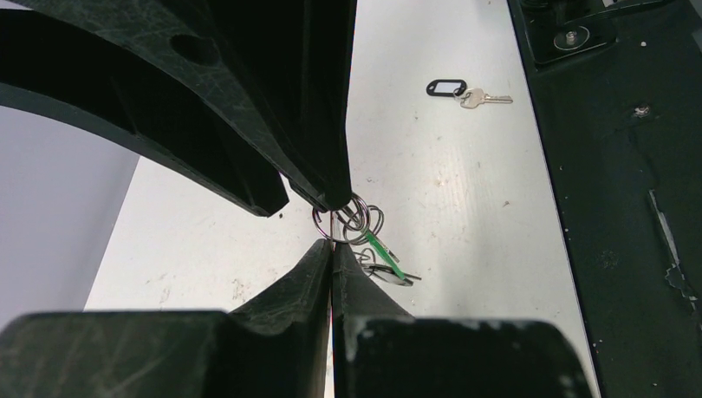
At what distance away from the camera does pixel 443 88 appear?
1.414 feet

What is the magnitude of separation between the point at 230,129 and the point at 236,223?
39.7 cm

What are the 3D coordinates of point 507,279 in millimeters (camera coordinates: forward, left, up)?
(307, -128, -66)

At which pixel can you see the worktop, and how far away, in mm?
[466,192], 360 mm

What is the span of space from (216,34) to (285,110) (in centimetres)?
3.3

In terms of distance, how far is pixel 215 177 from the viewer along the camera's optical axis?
128 millimetres

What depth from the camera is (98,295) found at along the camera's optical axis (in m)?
0.60

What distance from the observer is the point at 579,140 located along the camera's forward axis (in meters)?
0.33

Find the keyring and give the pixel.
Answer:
(355, 219)

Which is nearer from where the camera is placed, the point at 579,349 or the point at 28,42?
the point at 28,42

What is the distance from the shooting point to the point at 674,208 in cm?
27.0

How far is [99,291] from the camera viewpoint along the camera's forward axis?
1.993 feet

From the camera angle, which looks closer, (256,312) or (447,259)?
(256,312)

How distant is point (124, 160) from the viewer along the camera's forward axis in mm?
769

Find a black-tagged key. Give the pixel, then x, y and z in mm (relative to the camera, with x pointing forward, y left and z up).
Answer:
[466,92], at (413, -126, 116)

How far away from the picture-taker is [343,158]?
0.13m

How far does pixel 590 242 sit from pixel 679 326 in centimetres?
7.3

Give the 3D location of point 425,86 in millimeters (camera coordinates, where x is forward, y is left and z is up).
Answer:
(449, -88, 134)

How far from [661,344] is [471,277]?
129 millimetres

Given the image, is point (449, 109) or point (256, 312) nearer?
point (256, 312)
